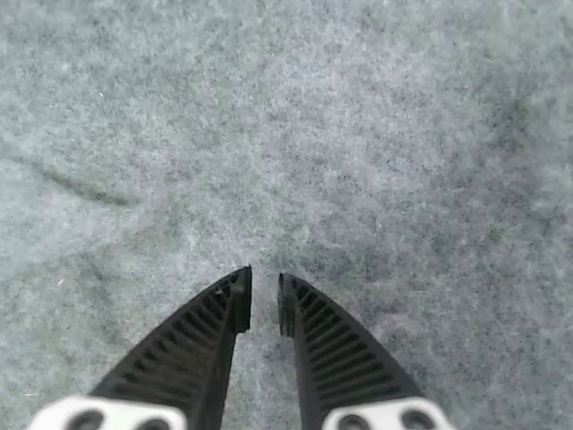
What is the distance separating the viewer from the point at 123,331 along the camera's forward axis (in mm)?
145

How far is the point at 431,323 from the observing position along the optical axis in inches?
5.74

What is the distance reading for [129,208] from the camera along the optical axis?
5.93 inches

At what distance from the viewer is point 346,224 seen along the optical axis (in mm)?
151

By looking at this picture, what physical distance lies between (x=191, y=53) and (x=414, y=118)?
91 mm

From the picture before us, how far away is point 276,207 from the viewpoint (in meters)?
0.15

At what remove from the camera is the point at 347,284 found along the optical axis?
0.485ft

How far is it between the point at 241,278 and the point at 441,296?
75 mm

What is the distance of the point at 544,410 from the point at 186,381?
130 millimetres

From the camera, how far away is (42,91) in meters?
0.16

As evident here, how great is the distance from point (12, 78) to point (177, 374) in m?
0.14

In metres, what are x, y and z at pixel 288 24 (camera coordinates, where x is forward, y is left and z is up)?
(0.161, 0.003, 0.076)

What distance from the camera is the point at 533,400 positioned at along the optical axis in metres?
0.14

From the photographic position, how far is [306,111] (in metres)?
0.16

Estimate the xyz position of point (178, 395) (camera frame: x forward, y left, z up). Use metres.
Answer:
(0.078, 0.022, -0.034)

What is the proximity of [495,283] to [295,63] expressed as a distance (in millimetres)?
112

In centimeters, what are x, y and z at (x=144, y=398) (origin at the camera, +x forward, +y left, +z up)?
(7.6, 2.8, -3.4)

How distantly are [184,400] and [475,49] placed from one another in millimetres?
158
